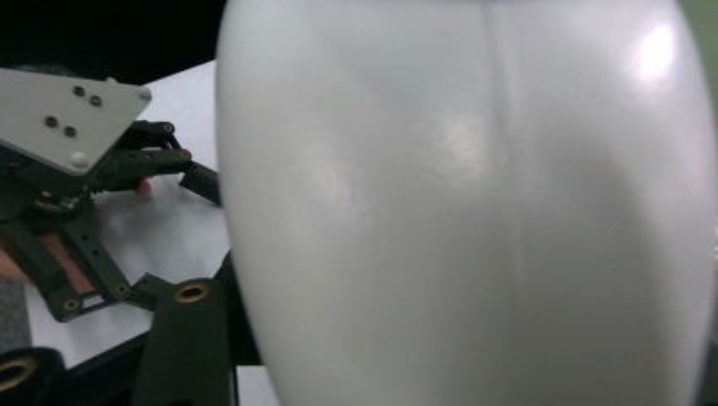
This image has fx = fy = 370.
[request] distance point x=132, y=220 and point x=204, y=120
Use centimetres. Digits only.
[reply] 11
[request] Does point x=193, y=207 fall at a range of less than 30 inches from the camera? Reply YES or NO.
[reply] YES
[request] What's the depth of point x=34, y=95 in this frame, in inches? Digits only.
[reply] 6
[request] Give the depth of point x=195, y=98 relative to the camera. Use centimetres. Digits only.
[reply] 36
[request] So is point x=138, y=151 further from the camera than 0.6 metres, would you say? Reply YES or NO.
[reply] NO
